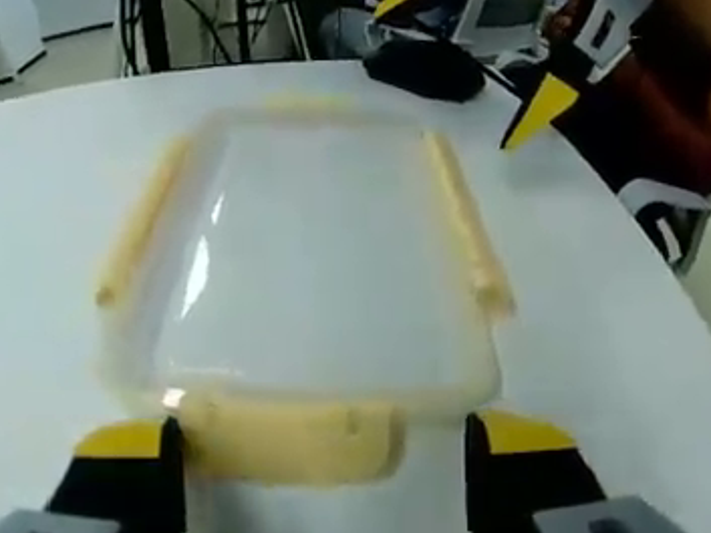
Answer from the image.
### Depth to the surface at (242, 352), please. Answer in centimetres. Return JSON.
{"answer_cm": 14.0}

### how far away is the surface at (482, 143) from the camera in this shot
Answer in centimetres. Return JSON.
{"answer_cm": 25.0}

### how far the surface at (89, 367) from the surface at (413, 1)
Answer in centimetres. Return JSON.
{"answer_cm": 22.9}

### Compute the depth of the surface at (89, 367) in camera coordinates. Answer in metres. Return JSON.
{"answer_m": 0.130}

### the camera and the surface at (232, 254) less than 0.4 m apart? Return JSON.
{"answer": true}

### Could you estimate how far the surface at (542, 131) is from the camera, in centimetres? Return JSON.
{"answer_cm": 26.9}

